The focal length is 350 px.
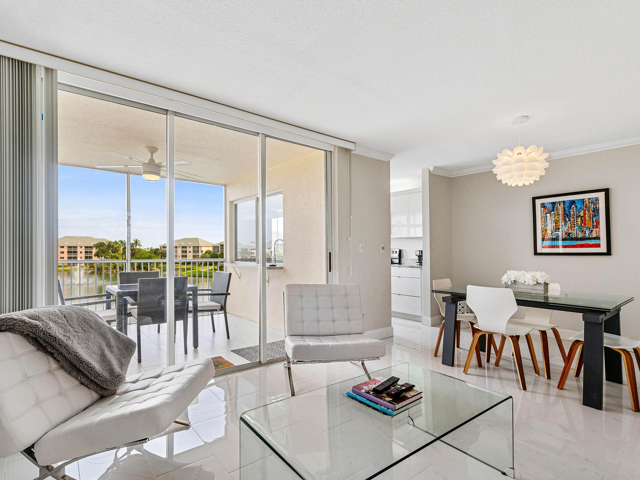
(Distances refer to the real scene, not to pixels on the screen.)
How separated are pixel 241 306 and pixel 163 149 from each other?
63.0 inches

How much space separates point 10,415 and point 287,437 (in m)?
1.12

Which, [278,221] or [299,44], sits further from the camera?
[278,221]

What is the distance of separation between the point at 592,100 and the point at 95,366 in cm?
413

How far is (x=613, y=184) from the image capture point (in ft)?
13.4

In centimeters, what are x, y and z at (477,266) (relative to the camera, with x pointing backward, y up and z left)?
(-532, -41, -242)

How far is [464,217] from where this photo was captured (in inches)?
218

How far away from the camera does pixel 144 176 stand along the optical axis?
112 inches

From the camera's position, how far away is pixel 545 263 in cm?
464

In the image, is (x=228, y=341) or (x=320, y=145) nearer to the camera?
(x=228, y=341)

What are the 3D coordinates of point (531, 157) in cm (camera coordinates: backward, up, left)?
(-308, 74, -189)

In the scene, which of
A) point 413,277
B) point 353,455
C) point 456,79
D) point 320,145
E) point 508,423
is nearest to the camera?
point 353,455

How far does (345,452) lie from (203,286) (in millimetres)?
2112

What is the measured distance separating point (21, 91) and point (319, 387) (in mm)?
2999

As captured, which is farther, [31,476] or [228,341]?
[228,341]

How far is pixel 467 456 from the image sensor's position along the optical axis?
196 cm

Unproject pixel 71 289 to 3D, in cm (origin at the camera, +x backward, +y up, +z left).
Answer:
(-249, -35, 178)

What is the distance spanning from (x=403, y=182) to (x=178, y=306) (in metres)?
4.80

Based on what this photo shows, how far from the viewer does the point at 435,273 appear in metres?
5.34

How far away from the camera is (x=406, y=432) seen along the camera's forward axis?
163 cm

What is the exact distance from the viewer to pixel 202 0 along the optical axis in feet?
5.92

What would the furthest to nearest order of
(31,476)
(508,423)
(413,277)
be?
1. (413,277)
2. (508,423)
3. (31,476)

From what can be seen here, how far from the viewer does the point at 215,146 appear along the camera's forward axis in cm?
333
